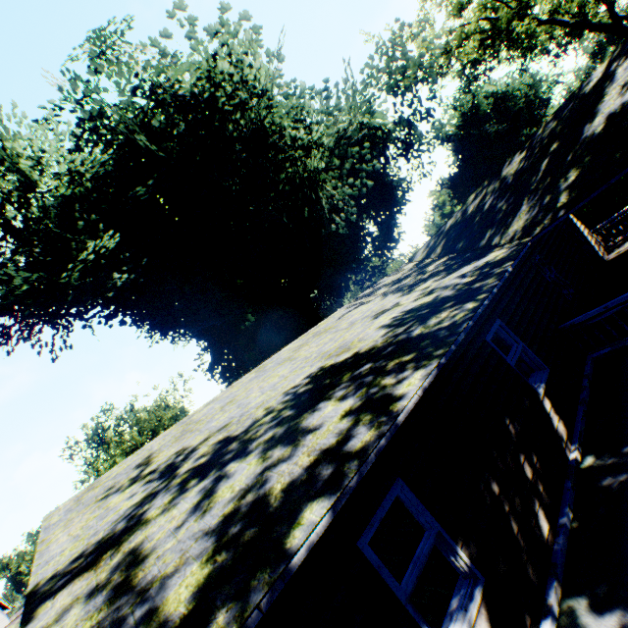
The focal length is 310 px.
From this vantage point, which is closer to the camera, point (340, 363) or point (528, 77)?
point (340, 363)

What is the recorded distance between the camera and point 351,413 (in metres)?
3.71

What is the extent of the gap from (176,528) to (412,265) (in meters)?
13.0

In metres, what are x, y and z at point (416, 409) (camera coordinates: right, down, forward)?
(1.64, 1.53, 5.03)

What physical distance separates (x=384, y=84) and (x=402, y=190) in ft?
21.0

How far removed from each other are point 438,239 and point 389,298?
5.97 meters

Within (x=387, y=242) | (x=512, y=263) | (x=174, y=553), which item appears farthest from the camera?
(x=387, y=242)

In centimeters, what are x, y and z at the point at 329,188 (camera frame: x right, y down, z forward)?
(71, -582, 1460)

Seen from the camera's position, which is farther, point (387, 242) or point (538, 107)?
point (538, 107)

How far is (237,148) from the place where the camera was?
1625 centimetres

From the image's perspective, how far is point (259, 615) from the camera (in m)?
2.03

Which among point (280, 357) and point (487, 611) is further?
point (280, 357)

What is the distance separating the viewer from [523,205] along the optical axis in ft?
28.3

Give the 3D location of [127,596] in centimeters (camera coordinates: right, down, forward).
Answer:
(-160, 241, 268)

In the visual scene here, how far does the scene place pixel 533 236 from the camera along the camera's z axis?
24.4ft

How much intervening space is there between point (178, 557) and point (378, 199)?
75.3 feet

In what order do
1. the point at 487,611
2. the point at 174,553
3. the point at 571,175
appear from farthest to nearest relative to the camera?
the point at 571,175 > the point at 487,611 > the point at 174,553

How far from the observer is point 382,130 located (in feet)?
65.6

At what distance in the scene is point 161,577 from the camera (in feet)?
8.80

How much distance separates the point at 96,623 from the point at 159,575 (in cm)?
53

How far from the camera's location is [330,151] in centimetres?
1922

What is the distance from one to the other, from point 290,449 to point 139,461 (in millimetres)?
4681

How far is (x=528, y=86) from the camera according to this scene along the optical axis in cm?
6988
